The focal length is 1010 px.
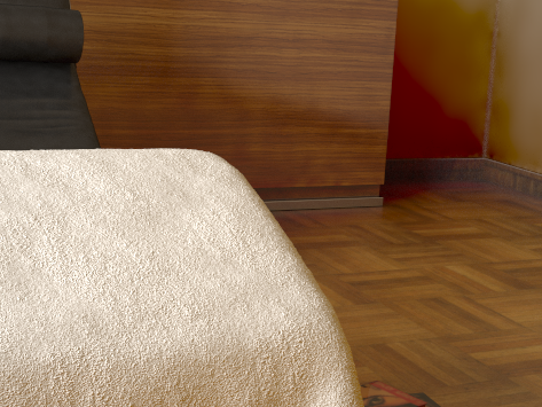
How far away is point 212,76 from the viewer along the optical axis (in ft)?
11.1

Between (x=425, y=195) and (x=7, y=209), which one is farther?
(x=425, y=195)

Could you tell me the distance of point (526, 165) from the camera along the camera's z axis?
4.23 m

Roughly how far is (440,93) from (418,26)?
0.31 meters

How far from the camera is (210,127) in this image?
3.42 meters

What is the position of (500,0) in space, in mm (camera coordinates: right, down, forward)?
(999, -882, 4331)

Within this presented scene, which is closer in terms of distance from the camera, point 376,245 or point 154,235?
point 154,235

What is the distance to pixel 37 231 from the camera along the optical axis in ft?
4.38

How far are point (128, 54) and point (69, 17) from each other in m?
0.85

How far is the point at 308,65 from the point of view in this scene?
3.53m

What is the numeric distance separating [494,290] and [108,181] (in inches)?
63.1

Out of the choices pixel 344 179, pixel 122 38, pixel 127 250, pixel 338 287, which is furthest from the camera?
pixel 344 179

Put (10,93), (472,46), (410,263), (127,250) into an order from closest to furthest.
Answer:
(127,250) → (10,93) → (410,263) → (472,46)

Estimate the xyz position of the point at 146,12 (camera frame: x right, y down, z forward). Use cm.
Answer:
(-40, -62, 324)

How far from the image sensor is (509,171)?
4.33m

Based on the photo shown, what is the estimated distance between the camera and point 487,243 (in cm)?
333

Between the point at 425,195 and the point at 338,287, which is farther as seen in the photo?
the point at 425,195

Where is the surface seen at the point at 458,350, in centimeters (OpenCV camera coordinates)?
(43, 33, 233)

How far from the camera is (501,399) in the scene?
6.76ft

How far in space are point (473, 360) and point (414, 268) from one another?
0.72 metres

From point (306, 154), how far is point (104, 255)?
91.2 inches

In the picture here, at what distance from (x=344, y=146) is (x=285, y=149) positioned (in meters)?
0.24

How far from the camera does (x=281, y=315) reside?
130 centimetres
